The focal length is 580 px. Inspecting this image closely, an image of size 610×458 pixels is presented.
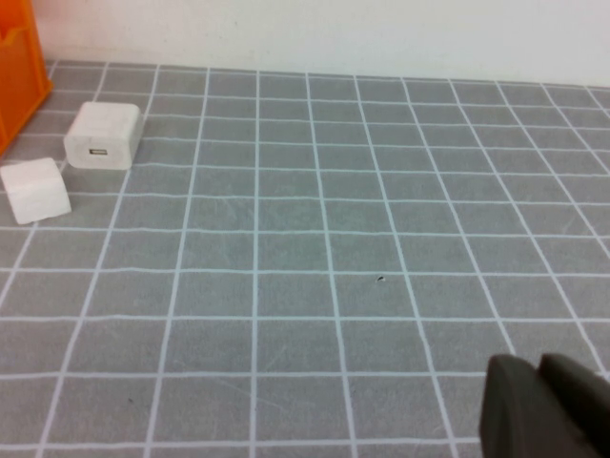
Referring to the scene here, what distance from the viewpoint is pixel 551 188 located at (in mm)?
450

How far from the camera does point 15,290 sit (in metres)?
0.333

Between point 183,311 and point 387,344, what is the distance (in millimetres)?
117

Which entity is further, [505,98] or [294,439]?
[505,98]

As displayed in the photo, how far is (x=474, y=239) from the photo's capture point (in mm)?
397

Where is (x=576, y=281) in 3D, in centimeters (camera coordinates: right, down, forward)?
(17.5, 2.6, 37.3)

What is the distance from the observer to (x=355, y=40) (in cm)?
55.3

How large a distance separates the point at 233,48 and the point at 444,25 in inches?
7.86

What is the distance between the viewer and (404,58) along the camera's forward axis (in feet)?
1.858

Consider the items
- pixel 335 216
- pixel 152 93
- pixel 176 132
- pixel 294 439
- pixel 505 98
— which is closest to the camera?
pixel 294 439

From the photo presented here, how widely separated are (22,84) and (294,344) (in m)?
0.304

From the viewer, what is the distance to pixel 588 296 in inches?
14.35

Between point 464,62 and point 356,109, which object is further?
point 464,62

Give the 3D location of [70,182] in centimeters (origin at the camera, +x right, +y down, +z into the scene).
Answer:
(-16.4, -4.1, 40.9)

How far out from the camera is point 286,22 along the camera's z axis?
53.9 cm

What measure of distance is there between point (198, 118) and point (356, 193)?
156mm

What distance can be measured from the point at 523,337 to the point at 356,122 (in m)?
0.244

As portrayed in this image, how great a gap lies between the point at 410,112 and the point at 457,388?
29.3 cm

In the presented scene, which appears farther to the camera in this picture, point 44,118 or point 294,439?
point 44,118

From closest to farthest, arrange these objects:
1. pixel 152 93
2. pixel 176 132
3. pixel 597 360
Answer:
pixel 597 360 → pixel 176 132 → pixel 152 93

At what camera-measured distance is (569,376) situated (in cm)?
10.3

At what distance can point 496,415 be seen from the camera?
0.348ft

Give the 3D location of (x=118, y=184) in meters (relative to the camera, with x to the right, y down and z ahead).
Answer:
(-0.131, -0.040, 0.413)
